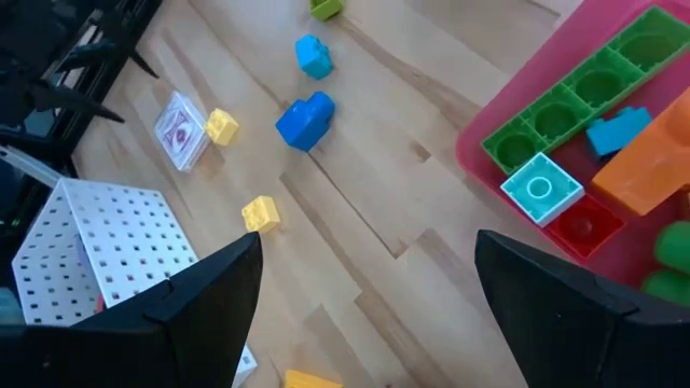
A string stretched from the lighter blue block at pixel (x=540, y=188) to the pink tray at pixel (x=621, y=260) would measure 83 millimeters.
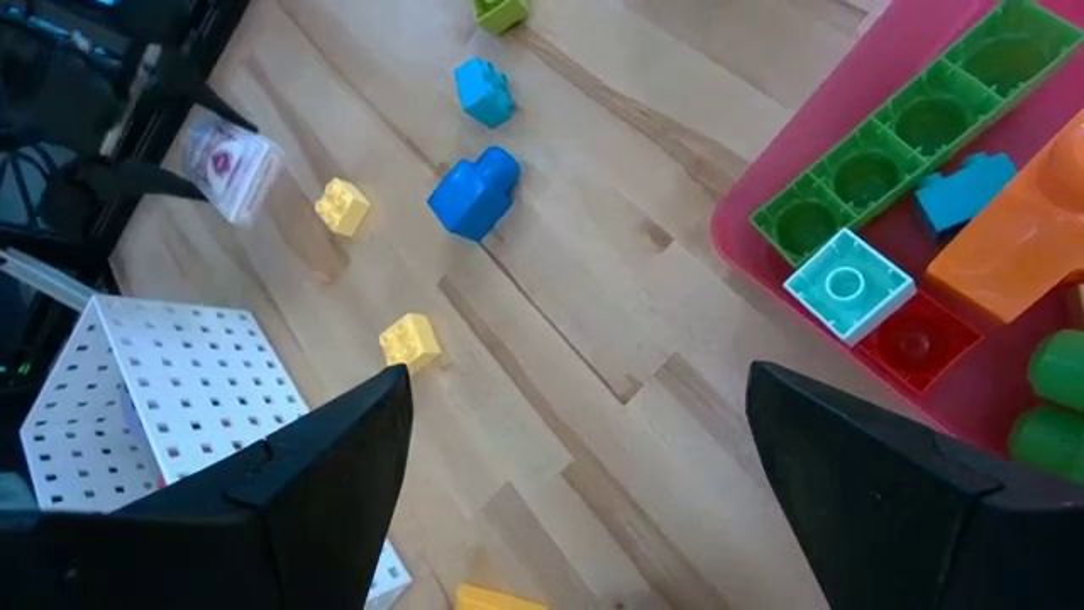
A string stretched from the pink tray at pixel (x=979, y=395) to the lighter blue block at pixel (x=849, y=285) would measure 84 millimeters.
